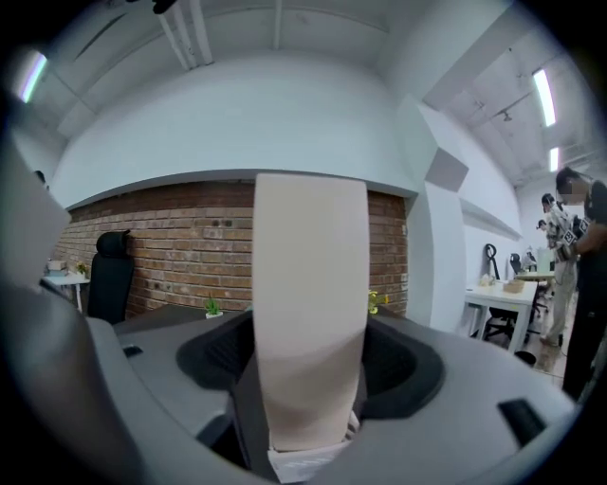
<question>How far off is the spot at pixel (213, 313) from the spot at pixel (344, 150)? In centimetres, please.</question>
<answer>Straight line: 96.8 cm.</answer>
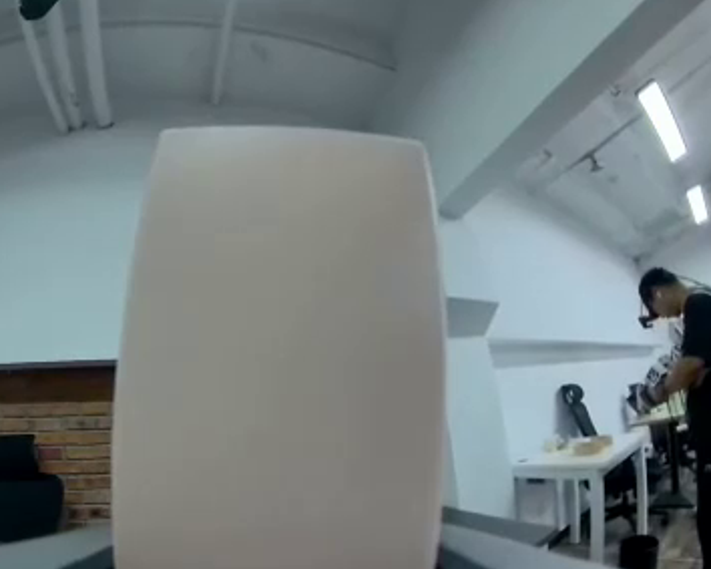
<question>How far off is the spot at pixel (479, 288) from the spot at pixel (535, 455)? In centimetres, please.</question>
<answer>Straight line: 112.5 cm.</answer>
